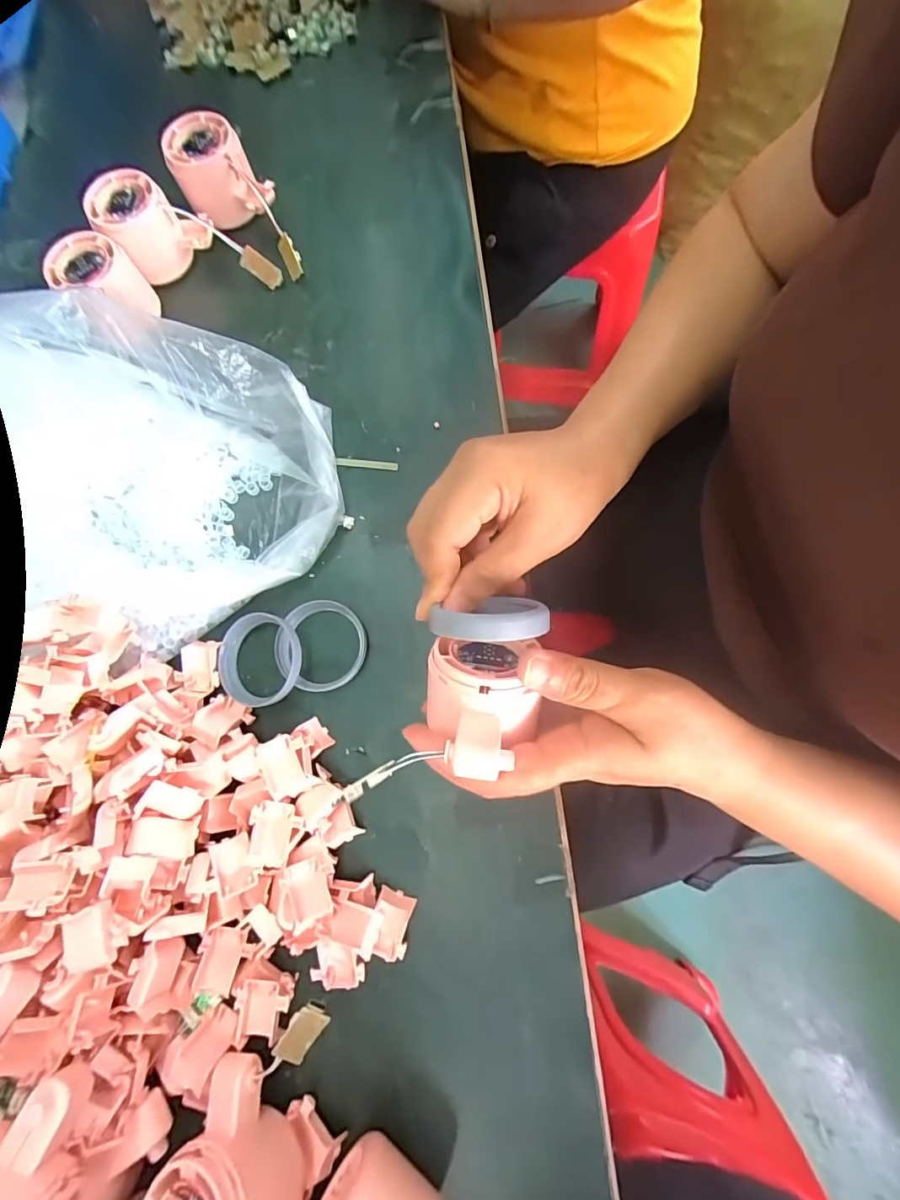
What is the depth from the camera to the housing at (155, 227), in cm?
38.1
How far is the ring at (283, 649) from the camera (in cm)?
30.6
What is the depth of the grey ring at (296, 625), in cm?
31.2
